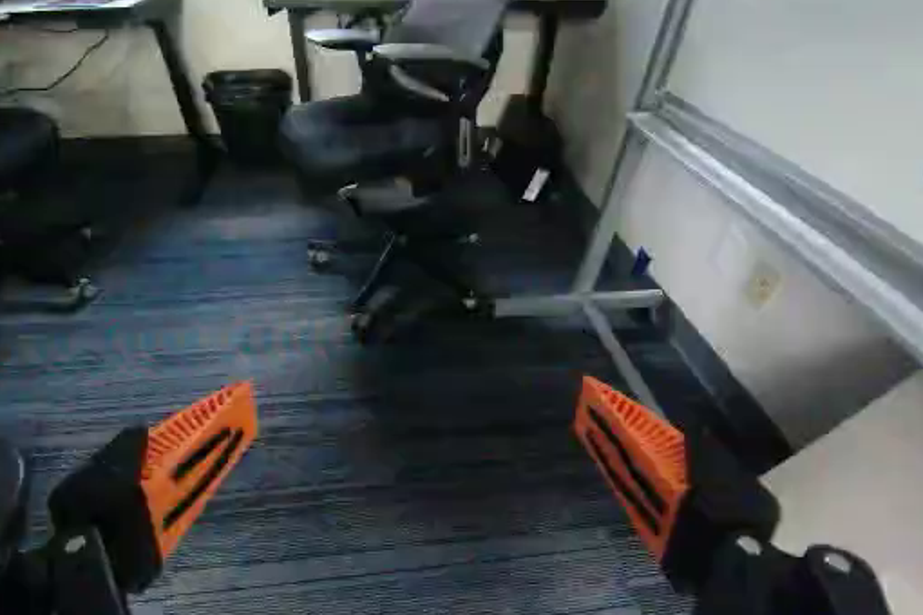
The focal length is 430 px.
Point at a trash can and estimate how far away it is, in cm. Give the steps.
Position in the image: (248, 111)
Opposite edges: (246, 69), (246, 163)
Size in the image = 163 − 69 = 94 px
Actual size ≈ 42.8 cm
Depth = focal length × actual size ÷ size in the image = 430 × 42.8 ÷ 94 = 195.8 cm
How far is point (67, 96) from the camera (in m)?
2.123
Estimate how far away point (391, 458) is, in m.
1.028
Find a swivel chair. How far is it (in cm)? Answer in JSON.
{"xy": [413, 93], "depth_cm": 133.3}
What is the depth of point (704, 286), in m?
1.201
